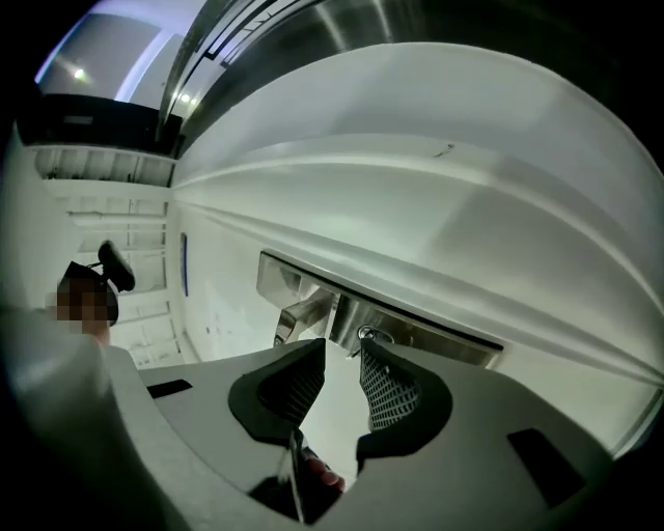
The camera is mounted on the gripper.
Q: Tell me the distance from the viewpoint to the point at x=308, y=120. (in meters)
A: around 0.13 meters
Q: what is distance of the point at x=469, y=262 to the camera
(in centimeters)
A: around 9 centimeters
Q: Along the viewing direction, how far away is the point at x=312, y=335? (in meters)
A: around 0.20 meters
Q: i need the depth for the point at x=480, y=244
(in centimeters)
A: around 8 centimeters
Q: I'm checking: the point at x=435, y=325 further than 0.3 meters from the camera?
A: no
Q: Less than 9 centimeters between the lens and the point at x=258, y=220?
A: no
